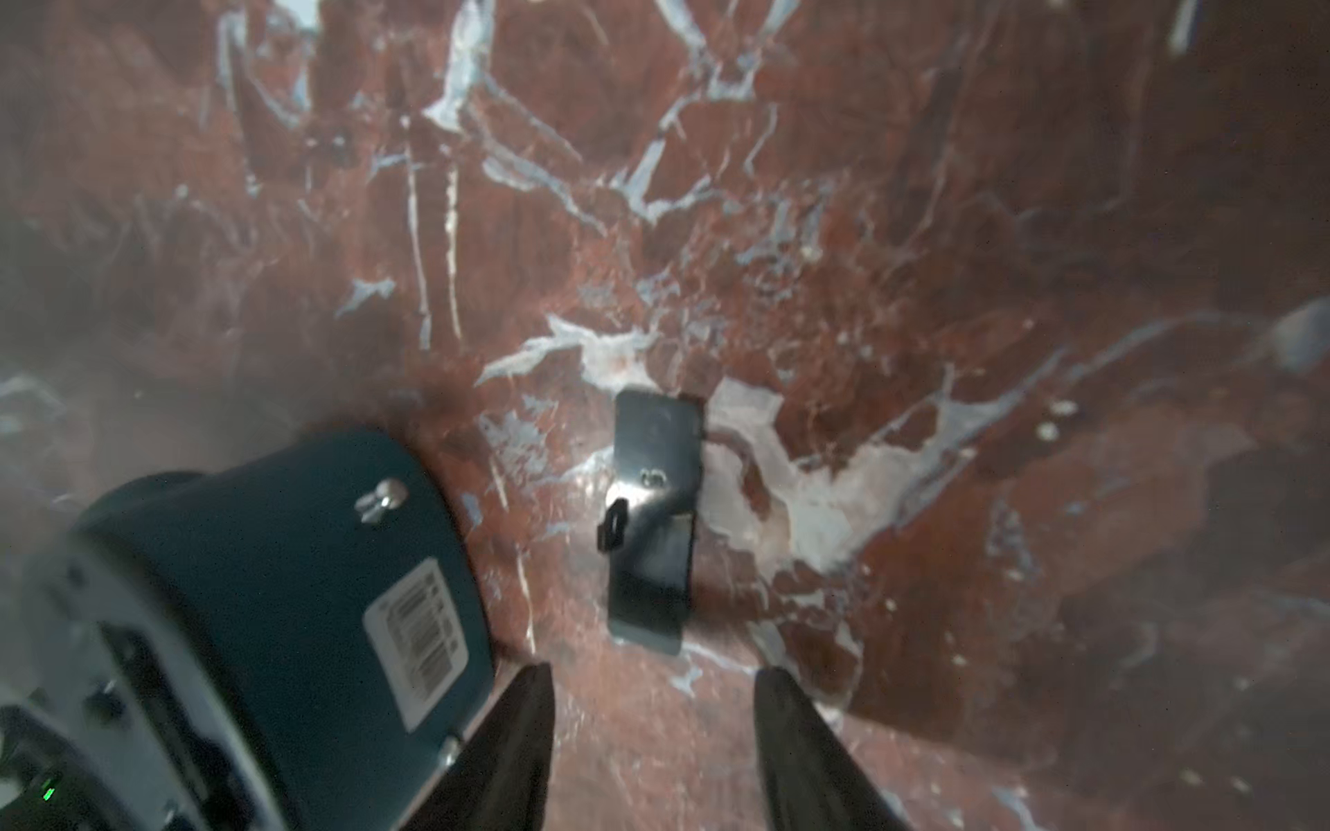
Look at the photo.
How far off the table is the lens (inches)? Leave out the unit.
3.2
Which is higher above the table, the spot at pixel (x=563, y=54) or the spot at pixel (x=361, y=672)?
spot at pixel (x=361, y=672)
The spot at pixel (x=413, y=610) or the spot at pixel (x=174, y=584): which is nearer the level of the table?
spot at pixel (x=413, y=610)
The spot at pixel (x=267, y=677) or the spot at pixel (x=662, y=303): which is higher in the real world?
spot at pixel (x=267, y=677)
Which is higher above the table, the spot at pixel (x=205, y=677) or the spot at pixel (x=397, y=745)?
spot at pixel (x=205, y=677)
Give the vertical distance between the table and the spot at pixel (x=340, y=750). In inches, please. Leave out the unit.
1.6
